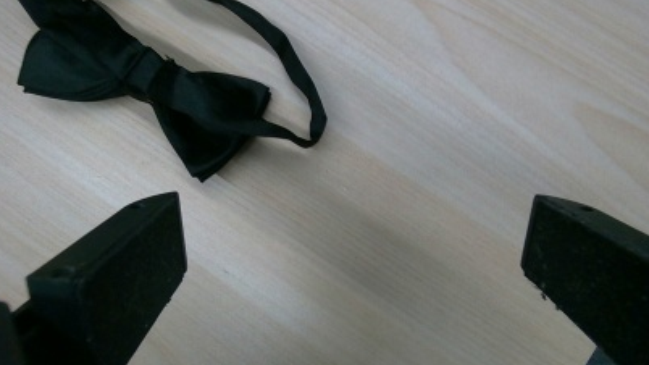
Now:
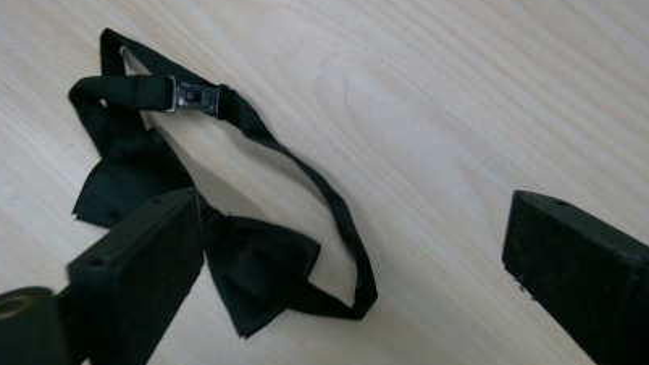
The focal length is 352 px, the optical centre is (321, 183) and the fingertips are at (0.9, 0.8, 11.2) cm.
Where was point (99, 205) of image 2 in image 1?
[44, 73]
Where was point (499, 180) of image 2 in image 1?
[452, 2]
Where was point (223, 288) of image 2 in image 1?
[168, 128]
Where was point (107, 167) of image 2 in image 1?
[45, 33]
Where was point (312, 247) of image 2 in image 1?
[262, 91]
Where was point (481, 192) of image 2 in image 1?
[434, 18]
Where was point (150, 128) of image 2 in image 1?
out of view
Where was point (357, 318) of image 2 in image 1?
[308, 146]
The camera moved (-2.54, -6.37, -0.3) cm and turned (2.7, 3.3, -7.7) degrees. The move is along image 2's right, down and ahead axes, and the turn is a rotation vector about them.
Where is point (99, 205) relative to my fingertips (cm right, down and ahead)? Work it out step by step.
Match in image 1: (44, 73)
Lens distortion: small
With the camera's turn undone = (44, 73) rotated by (-2.7, -3.3, 7.7) degrees = (32, 48)
Shift in y = 48 - 205 = -157 px
Pixels from centre = 48 - 183 = -135 px
Depth = (focal length * move down - pixels from centre * move ahead) / shift = (352 * (-6.37) - (-135) * (-0.3)) / (-157) = (-2242.24 - 40.5) / (-157) = -2282.74 / (-157) = 14.5 cm
Right of the camera ≈ -9.3 cm
Down from the camera ≈ 0.9 cm
From the fingertips = (right, down, depth) - fingertips = (-9.3, 0.9, 14.5) - (0.9, 0.8, 11.2) = (-10.2, 0.1, 3.3) cm
Would the fingertips close on that exact spot? no
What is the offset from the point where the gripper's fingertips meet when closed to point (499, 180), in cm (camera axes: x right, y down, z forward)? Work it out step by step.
Match in image 1: (452, 2)
Lens distortion: small
With the camera's turn undone = (452, 2) rotated by (-2.7, -3.3, 7.7) degrees = (448, 43)
Shift in y = 43 - 180 = -137 px
Pixels from centre = 43 - 183 = -140 px
Depth = (focal length * move down - pixels from centre * move ahead) / shift = (352 * (-6.37) - (-140) * (-0.3)) / (-137) = (-2242.24 - 42) / (-137) = -2284.24 / (-137) = 16.7 cm
Right of the camera = (x - centre x) * depth / focal length = (499 - 321) * 16.7 / 352 = 8.4 cm
Down from the camera = (y - centre y) * depth / focal length = (180 - 183) * 16.7 / 352 = -0.1 cm
From the fingertips = (right, down, depth) - fingertips = (8.4, -0.1, 16.7) - (0.9, 0.8, 11.2) = (7.5, -0.9, 5.5) cm
Would the fingertips close on that exact spot? no
